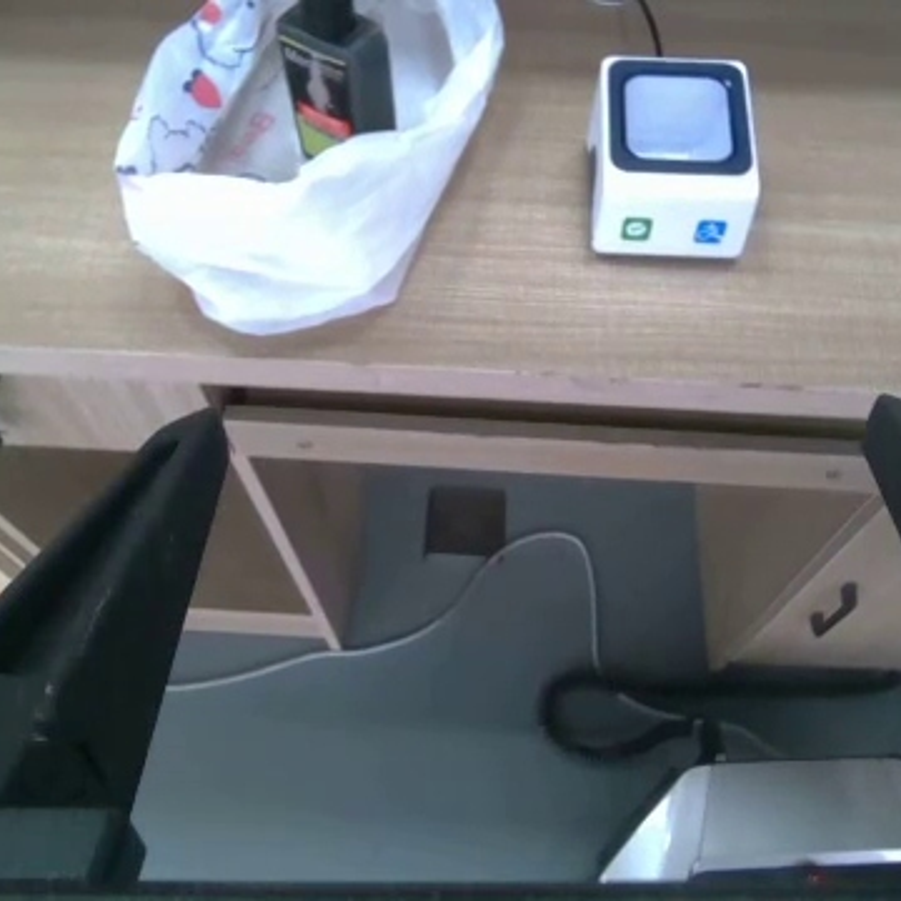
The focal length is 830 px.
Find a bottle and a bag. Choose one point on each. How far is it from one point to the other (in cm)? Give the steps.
Bottle: at (334, 41), depth ≈ 47.4 cm
Bag: at (284, 234), depth ≈ 43.3 cm
Difference in the image plane ≈ 12.6 cm
Depth difference = 47.4 - 43.3 = 4.1 cm
Distance = √(difference in the image plane² + depth difference²) = √(12.6² + 4.1²) = 13.3 cm
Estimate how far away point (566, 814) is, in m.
1.029
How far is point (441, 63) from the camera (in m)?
0.593
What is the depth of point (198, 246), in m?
0.438
